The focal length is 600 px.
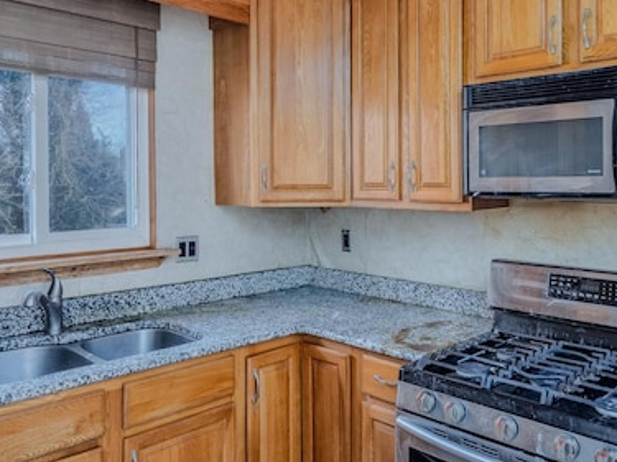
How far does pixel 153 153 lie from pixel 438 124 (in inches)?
48.0

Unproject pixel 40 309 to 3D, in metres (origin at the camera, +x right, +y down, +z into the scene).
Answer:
(-0.95, 0.28, 2.31)

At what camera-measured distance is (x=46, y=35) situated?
2.26 metres

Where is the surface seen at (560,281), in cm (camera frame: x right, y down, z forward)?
(89, 18, 207)

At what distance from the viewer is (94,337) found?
91.7 inches

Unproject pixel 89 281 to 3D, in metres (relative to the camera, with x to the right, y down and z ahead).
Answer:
(-0.84, 0.19, 2.46)

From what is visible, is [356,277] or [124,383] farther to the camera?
[356,277]

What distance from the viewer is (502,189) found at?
1919mm

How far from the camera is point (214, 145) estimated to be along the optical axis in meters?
2.79

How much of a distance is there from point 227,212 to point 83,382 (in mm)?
1186

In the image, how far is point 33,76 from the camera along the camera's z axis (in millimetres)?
2299

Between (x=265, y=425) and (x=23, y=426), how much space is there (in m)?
0.84

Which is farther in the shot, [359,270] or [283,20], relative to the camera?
[359,270]

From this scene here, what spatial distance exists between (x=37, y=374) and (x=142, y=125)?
3.39 feet

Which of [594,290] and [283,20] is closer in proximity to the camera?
[594,290]

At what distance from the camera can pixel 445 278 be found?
8.41 ft

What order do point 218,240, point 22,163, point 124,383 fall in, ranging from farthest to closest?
1. point 218,240
2. point 22,163
3. point 124,383

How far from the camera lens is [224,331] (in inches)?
90.4

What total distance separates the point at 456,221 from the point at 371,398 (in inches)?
32.7

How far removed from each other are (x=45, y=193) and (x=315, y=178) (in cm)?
103

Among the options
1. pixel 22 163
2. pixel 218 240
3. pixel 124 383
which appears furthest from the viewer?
pixel 218 240

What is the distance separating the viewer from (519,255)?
2274mm

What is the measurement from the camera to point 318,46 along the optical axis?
8.23 feet
